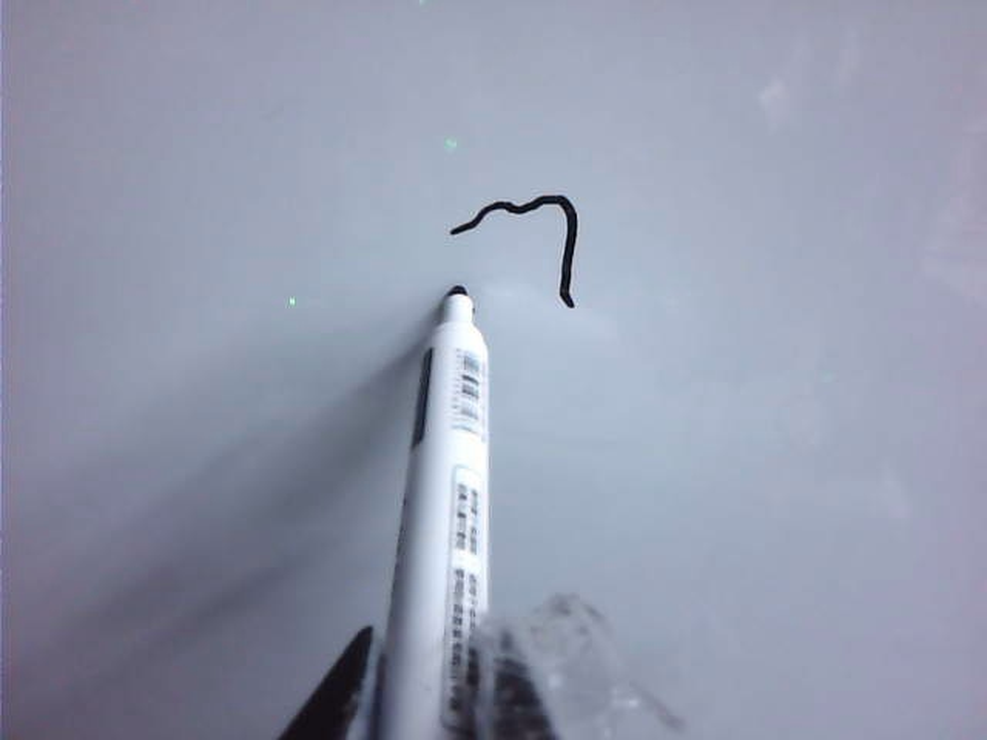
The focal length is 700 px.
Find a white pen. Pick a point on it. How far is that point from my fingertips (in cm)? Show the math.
Where the fingertips would meet: at (436, 640), depth ≈ 9.6 cm
White pen: at (429, 666), depth ≈ 9.0 cm
Ahead = object depth - fingertip depth = 9.0 - 9.6 = -0.6 cm
Right of the fingertips ≈ 0.0 cm
Down from the fingertips ≈ 0.1 cm
Distance = √(ahead² + right² + down²) = √((-0.6)² + 0.0² + 0.1²) = 0.6 cm
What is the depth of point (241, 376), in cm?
19.1
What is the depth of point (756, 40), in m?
0.145
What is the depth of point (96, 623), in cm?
20.5
